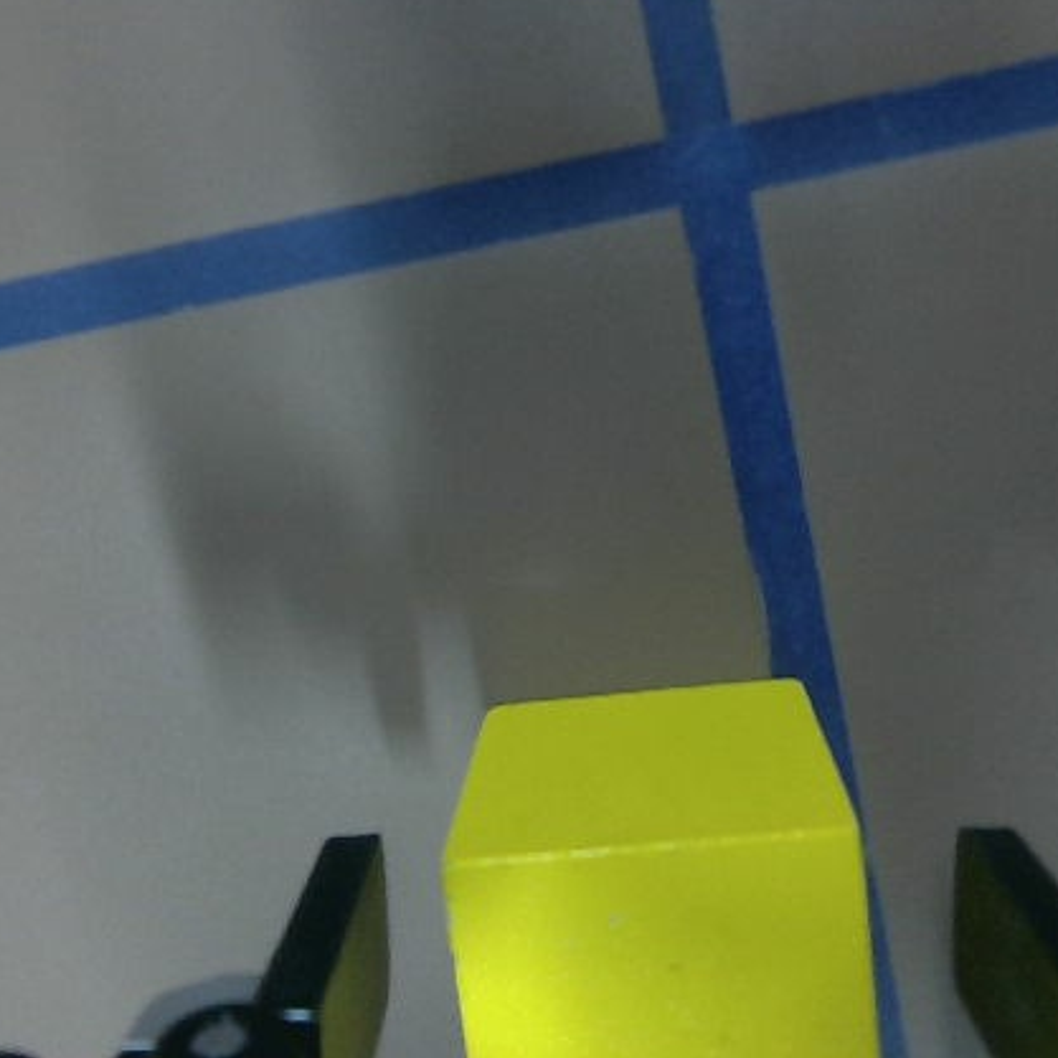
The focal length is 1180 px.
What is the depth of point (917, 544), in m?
0.180
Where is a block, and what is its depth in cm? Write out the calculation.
Pixel: (655, 881)
Opposite edges: (448, 899), (863, 866)
Size in the image = √((863 − 448)² + (899 − 866)²) = 416 px
Real size ≈ 4.9 cm
Depth = focal length × real size ÷ size in the image = 1180 × 4.9 ÷ 416 = 13.9 cm
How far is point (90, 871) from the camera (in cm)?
19.4
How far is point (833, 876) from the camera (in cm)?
13.7
